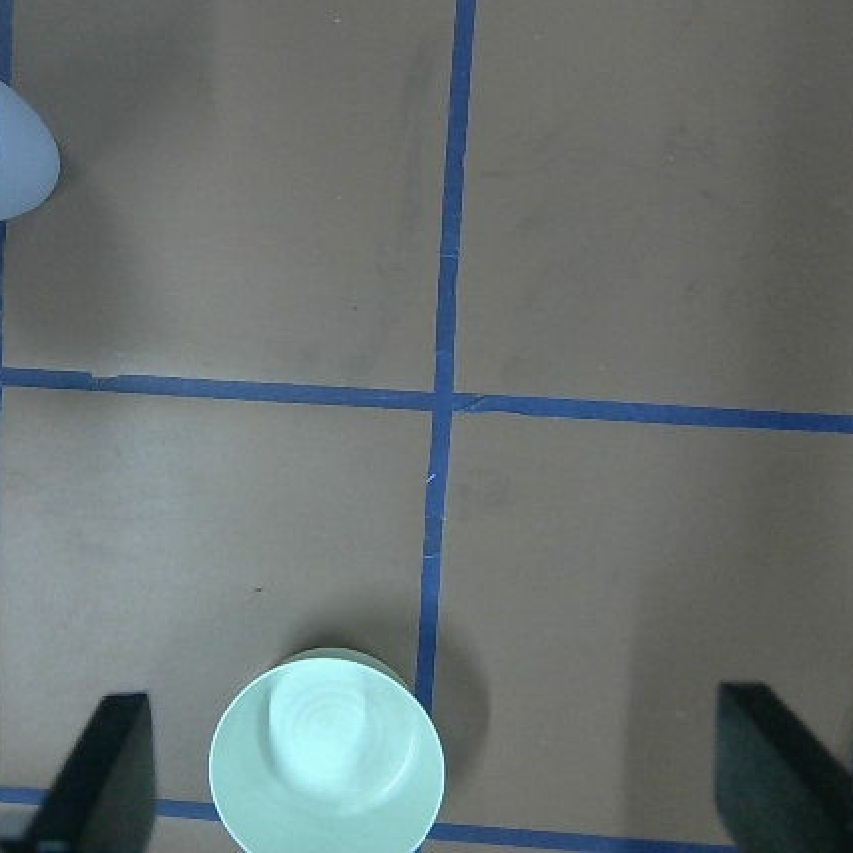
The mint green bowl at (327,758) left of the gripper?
Yes.

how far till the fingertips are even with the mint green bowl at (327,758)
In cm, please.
Around 33.0 cm.

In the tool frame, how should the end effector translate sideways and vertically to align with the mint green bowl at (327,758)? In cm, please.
Left by 3.1 cm, then down by 19.1 cm.

